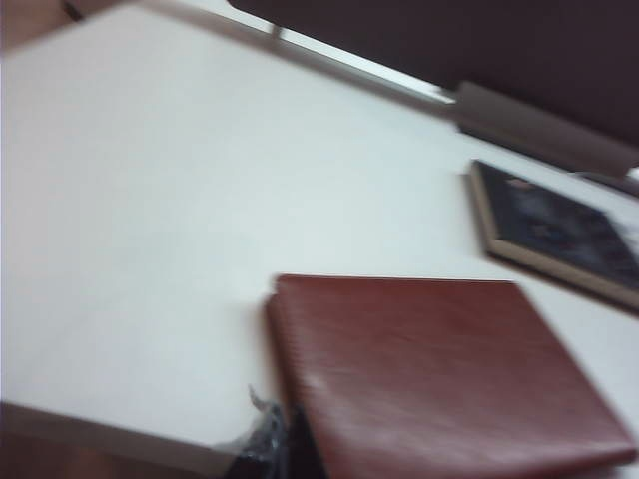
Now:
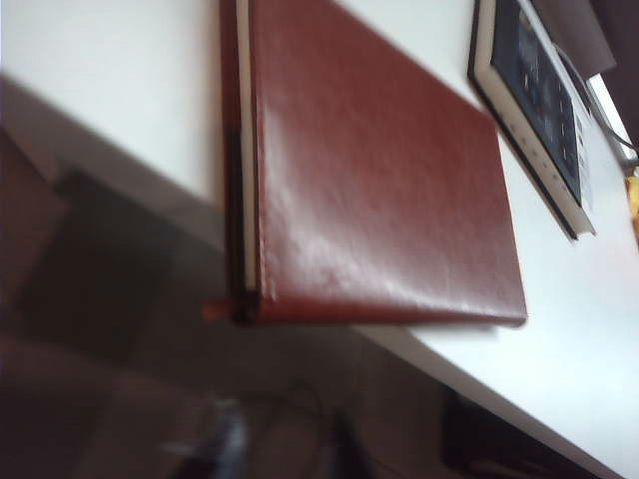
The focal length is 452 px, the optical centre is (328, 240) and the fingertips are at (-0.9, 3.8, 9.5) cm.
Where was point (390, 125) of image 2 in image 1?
[412, 340]
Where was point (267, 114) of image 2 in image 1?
[313, 380]
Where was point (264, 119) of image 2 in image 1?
[313, 386]
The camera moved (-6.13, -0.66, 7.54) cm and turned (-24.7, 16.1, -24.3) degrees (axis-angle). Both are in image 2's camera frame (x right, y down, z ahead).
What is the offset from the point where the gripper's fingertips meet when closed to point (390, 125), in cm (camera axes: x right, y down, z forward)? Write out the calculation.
Same point in image 1: (412, 340)
Lens distortion: small
Without the rotation = (412, 340) rotated by (24.7, -16.1, 24.3) degrees = (279, 145)
Shift in x = 279 - 390 = -111 px
Pixels from centre = 279 - 328 = -49 px
Depth = (focal length · move right - pixels from centre · move ahead) / shift = (452 · (-6.13) - (-49) · 7.54) / (-111) = (-2770.76 - (-369.46)) / (-111) = -2401.3 / (-111) = 21.6 cm
Right of the camera = (x - centre x) · depth / focal length = (390 - 328) · 21.6 / 452 = 3.0 cm
Down from the camera = (y - centre y) · depth / focal length = (125 - 240) · 21.6 / 452 = -5.5 cm
Offset = (right, down, depth) - fingertips = (3.0, -5.5, 21.6) - (-0.9, 3.8, 9.5) = (3.9, -9.3, 12.1) cm
Would closing now pinch that exact spot? no
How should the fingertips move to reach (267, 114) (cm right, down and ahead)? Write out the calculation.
Same point in image 1: (313, 380)
Lens distortion: small
Without the rotation = (313, 380) rotated by (24.7, -16.1, 24.3) degrees = (168, 140)
Shift in x = 168 - 267 = -99 px
Pixels from centre = 168 - 328 = -160 px
Depth = (focal length · move right - pixels from centre · move ahead) / shift = (452 · (-6.13) - (-160) · 7.54) / (-99) = (-2770.76 - (-1206.4)) / (-99) = -1564.36 / (-99) = 15.8 cm
Right of the camera = (x - centre x) · depth / focal length = (267 - 328) · 15.8 / 452 = -2.1 cm
Down from the camera = (y - centre y) · depth / focal length = (114 - 240) · 15.8 / 452 = -4.4 cm
Offset = (right, down, depth) - fingertips = (-2.1, -4.4, 15.8) - (-0.9, 3.8, 9.5) = (-1.2, -8.2, 6.3) cm
Would closing now pinch that exact spot? no
